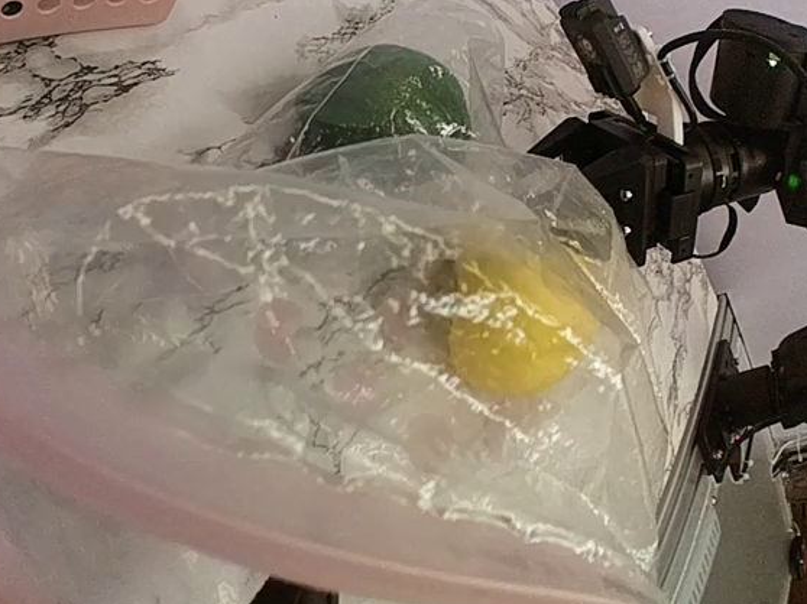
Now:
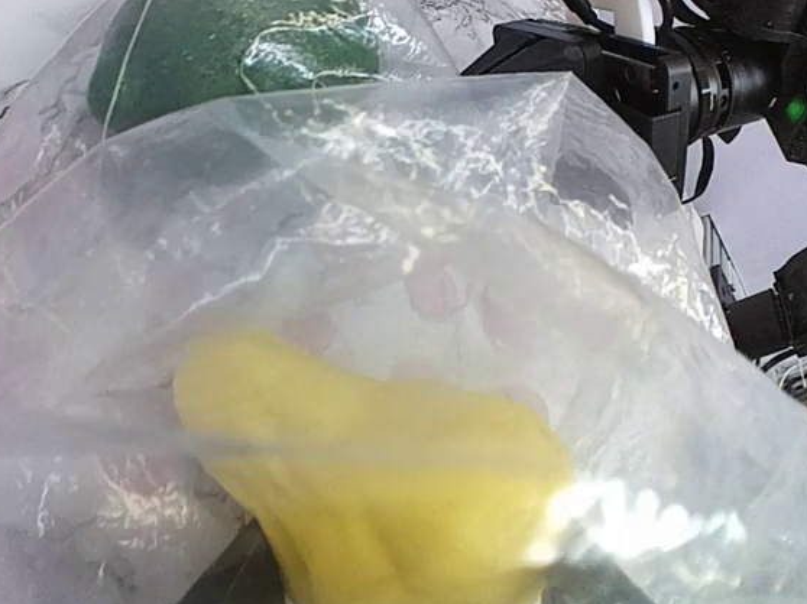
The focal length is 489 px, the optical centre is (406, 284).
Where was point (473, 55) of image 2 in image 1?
[531, 143]
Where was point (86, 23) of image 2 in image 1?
[253, 105]
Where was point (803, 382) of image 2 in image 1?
[799, 456]
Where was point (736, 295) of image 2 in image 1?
[740, 368]
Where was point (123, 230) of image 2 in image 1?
[287, 267]
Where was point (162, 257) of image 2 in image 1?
[312, 290]
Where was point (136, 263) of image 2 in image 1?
[295, 291]
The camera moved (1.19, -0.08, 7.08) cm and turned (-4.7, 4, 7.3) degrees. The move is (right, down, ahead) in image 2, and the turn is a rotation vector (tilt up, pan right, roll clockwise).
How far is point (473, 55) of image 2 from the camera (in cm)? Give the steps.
In image 1: (531, 143)
Lens distortion: too large to triangulate
Estimated depth ~ 27.5 cm
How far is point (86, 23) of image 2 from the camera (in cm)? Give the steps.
In image 1: (253, 105)
Lens distortion: too large to triangulate
Estimated depth ~ 12.2 cm
